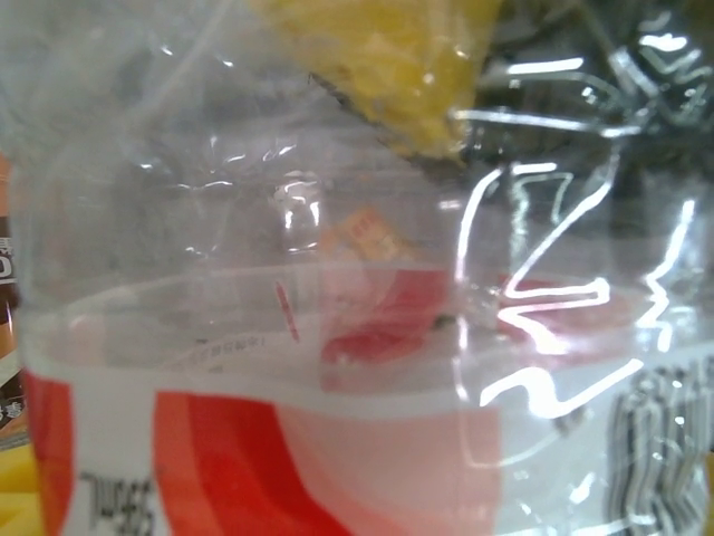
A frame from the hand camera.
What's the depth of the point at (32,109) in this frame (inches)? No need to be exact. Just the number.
7
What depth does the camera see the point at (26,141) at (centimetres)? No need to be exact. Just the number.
17
